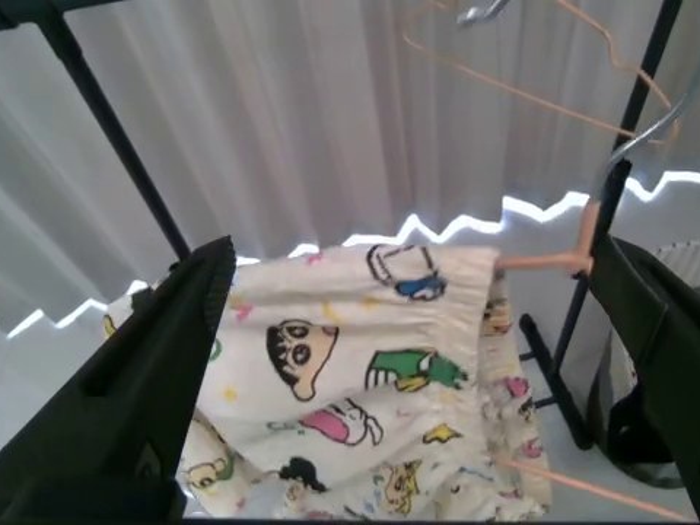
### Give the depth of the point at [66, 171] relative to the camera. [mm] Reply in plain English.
Depth: 1161 mm.

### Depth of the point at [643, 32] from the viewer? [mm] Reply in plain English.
1136 mm.

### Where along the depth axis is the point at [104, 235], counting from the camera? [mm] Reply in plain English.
Roughly 1345 mm from the viewpoint.

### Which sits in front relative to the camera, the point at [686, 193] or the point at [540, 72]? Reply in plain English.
Going with the point at [540, 72].

